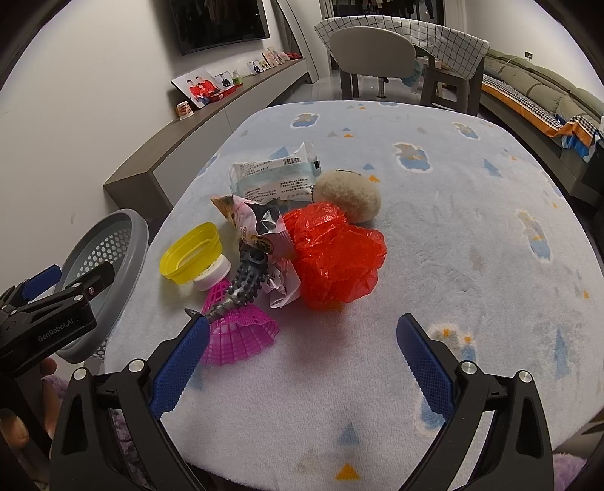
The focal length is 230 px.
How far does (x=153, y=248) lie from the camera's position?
0.839 feet

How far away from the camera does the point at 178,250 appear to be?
0.231 m

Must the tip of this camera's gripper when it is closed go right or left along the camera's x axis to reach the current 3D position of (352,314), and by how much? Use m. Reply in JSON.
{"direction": "right", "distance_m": 0.037}

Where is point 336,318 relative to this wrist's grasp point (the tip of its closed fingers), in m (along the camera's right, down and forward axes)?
(0.025, 0.011, 0.047)

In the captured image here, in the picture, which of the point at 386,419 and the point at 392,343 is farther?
the point at 392,343

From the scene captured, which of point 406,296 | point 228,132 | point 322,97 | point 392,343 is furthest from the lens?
point 322,97

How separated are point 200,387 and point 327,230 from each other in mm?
160

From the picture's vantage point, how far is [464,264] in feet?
0.603

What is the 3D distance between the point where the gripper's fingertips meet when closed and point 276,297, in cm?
5.5

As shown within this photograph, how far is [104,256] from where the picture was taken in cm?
33.8

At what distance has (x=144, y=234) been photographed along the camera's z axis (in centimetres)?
25.8

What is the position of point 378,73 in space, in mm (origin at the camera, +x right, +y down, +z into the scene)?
(312, -765, 701)

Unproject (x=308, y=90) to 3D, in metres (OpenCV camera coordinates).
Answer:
(0.060, -1.946, 2.187)

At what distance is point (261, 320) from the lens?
154 millimetres

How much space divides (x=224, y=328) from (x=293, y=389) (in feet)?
0.216

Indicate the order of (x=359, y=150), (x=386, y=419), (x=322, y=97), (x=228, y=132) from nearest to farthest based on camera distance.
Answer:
(x=386, y=419) < (x=359, y=150) < (x=228, y=132) < (x=322, y=97)

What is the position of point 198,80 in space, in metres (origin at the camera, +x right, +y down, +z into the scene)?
(-0.573, -0.971, 0.895)

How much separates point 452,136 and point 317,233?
388 millimetres

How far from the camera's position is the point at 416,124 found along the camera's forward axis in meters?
0.367

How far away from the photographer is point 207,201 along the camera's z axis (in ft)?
0.961

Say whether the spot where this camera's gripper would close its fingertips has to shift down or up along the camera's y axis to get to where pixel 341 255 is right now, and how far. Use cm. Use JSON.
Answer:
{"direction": "up", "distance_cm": 3.8}

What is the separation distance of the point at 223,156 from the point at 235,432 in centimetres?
40.1

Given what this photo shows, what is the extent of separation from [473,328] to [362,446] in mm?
127

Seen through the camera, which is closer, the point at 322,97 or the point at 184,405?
the point at 184,405

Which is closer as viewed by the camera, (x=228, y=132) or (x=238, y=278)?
(x=238, y=278)

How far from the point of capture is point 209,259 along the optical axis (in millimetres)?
200

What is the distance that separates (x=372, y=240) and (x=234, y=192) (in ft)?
0.638
